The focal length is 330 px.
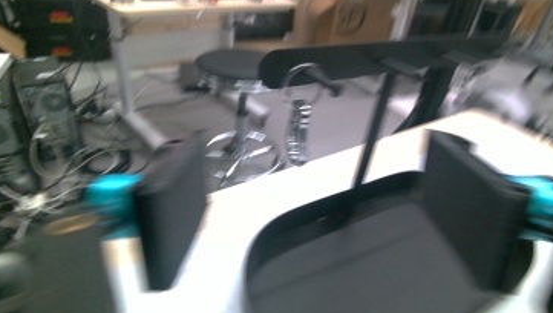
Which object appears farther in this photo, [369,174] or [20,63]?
[20,63]

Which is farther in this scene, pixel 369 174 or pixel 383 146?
pixel 383 146

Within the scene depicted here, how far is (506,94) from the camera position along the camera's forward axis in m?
1.823

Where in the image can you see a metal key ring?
(299, 111)

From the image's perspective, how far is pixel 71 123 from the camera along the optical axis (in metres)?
1.359

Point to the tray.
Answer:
[267, 235]

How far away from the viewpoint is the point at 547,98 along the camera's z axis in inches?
109.77

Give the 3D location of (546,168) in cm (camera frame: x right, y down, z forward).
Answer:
(40.6, 1.7, 48.6)

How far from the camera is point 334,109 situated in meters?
2.085

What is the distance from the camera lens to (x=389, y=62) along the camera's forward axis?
0.780 feet

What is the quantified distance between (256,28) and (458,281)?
2.751 m

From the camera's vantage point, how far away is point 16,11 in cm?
198.5

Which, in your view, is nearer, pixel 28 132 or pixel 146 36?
pixel 28 132

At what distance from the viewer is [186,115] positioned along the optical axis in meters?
1.795

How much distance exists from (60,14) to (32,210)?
1.486 meters

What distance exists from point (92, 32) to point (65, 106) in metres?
1.112

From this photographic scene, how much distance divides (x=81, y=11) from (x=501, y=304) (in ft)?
8.208

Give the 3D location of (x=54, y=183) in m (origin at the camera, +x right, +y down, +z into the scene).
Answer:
(-0.834, 0.100, 1.267)

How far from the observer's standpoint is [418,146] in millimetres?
509
